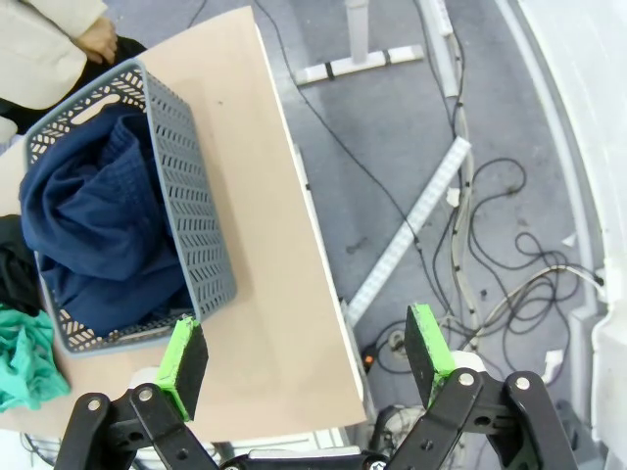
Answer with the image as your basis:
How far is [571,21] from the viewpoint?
2.627ft

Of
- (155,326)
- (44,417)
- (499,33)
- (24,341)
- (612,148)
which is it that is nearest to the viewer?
(155,326)

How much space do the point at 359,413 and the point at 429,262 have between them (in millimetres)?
915

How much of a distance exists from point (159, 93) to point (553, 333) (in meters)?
1.498

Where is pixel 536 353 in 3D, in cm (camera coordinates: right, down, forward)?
(89.2, 44.8, 119.1)

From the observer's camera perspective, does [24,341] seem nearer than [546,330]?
Yes

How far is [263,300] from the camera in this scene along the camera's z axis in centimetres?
43.5

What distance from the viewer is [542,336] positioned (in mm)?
1185

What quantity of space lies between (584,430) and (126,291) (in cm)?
166.0

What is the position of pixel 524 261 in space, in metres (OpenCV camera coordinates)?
(0.797, 0.074, 1.191)

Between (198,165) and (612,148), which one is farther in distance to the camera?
(612,148)

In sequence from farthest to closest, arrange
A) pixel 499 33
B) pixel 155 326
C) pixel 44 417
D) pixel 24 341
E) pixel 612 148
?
pixel 499 33 > pixel 612 148 > pixel 44 417 > pixel 24 341 > pixel 155 326

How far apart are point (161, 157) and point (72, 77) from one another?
52.0cm

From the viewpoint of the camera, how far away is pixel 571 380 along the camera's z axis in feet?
3.796

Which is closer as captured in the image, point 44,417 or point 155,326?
point 155,326

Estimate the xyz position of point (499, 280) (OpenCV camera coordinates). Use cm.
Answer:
(69.3, 14.3, 121.1)

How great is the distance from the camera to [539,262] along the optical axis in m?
1.180

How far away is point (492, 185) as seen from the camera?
120.1 cm

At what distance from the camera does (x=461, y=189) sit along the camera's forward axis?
1.219 m

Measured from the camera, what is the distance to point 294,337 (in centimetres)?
43.1

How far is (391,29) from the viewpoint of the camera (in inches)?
48.26

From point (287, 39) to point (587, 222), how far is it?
1405 mm

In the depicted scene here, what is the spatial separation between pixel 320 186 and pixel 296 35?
64.1cm
